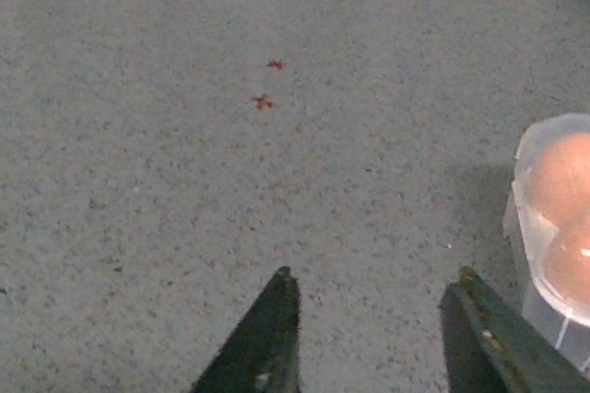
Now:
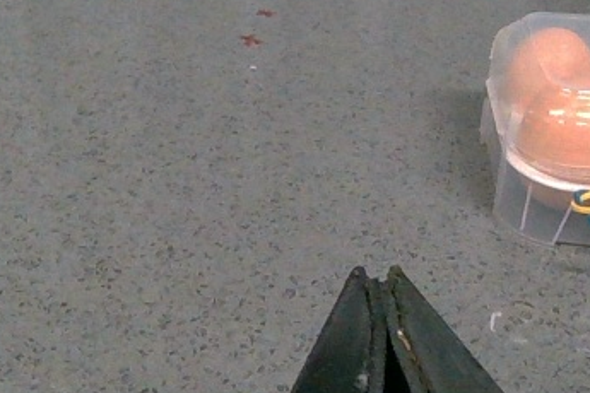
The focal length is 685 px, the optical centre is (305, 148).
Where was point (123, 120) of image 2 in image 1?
[137, 215]
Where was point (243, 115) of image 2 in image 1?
[260, 205]
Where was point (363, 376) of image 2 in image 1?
on the gripper
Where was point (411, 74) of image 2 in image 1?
[429, 144]
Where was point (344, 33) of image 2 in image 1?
[359, 90]
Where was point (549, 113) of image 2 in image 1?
[581, 252]
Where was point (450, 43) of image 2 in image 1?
[468, 101]
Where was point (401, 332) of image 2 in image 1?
on the gripper
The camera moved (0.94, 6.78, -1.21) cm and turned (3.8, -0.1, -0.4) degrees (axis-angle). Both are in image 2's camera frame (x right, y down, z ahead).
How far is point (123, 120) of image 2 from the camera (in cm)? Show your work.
In image 1: (137, 215)
Lens distortion: small
Corrected for the turn = (137, 215) rotated by (-3.8, 0.1, 0.4) degrees = (136, 260)
Shift in y = 260 - 120 = 140 px
Pixels from centre = 260 - 148 = 112 px
Depth = (focal length * move down - pixels from centre * move ahead) / shift = (685 * 6.78 - 112 * (-1.21)) / 140 = (4644.3 - (-135.52)) / 140 = 4779.82 / 140 = 34.1 cm
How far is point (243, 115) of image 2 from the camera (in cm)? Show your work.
In image 1: (260, 205)
Lens distortion: small
Corrected for the turn = (260, 205) rotated by (-3.8, 0.1, 0.4) degrees = (260, 251)
Shift in y = 251 - 115 = 136 px
Pixels from centre = 251 - 148 = 103 px
Depth = (focal length * move down - pixels from centre * move ahead) / shift = (685 * 6.78 - 103 * (-1.21)) / 136 = (4644.3 - (-124.63)) / 136 = 4768.93 / 136 = 35.1 cm
